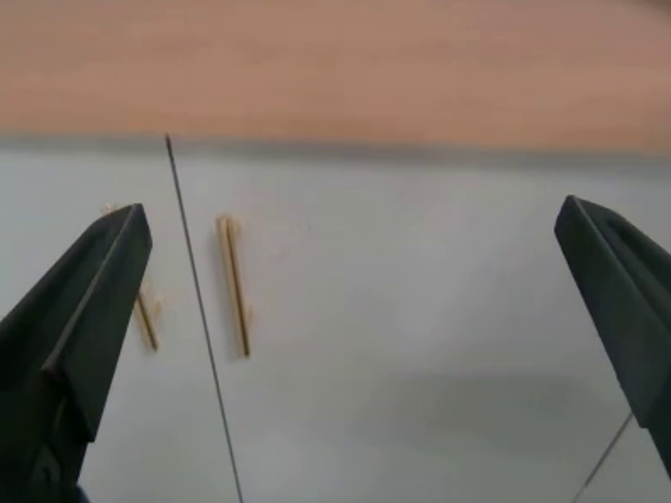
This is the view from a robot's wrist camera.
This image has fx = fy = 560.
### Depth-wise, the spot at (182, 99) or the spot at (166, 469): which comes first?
spot at (182, 99)

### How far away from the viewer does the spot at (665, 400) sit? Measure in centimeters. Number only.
9.5

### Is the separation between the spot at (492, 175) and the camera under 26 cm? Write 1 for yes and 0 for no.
0

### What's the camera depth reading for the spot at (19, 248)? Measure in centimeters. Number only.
43.4

